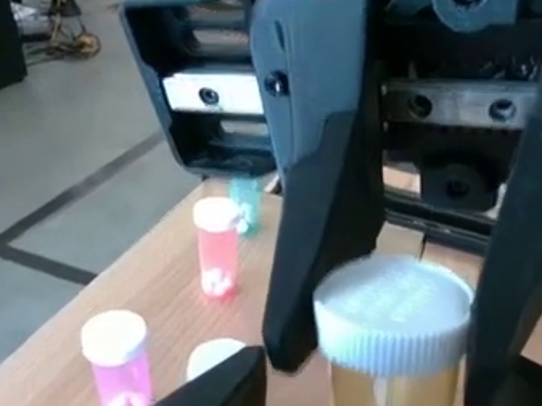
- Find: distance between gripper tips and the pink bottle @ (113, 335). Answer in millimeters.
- 157 mm
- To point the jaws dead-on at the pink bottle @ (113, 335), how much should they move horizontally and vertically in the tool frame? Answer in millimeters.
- left by 108 mm, down by 43 mm
